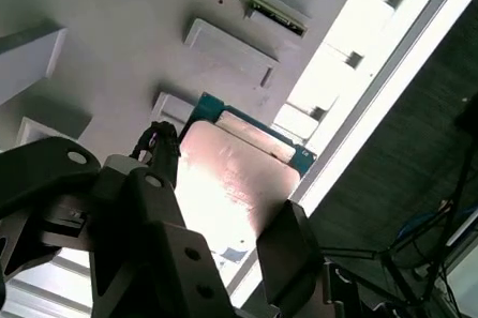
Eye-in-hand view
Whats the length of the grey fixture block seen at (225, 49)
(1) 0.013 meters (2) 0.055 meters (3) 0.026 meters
2
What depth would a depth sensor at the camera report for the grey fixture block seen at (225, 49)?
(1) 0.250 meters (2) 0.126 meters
1
